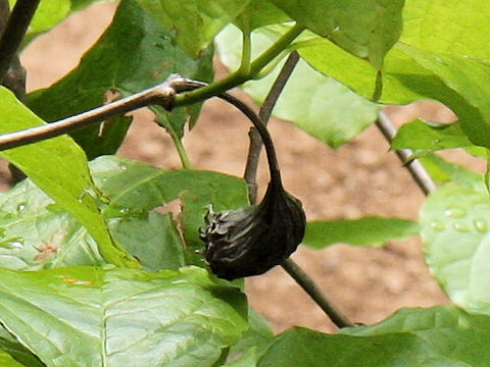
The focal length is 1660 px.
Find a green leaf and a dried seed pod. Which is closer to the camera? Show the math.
Green leaf: at (304, 94), depth ≈ 63.7 cm
Dried seed pod: at (254, 222), depth ≈ 48.1 cm
Depths: 48.1 < 63.7
Closer to the camera: dried seed pod
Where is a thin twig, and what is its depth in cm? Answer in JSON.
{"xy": [252, 197], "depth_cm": 55.7}
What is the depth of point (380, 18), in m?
0.404
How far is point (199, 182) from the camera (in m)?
0.524
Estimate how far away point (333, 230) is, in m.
0.693
